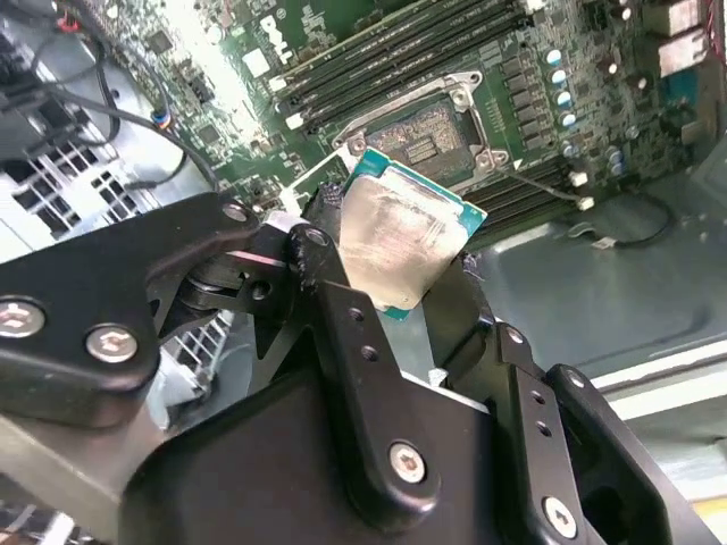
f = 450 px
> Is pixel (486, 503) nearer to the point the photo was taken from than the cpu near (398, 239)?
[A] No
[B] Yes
B
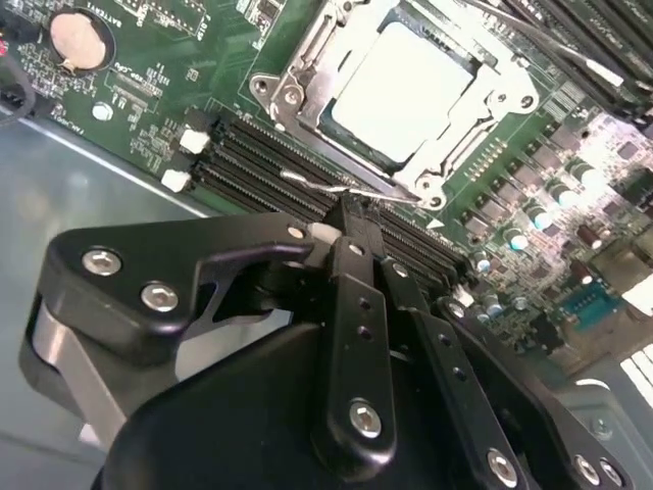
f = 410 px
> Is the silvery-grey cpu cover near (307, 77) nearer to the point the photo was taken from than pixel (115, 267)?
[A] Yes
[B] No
B
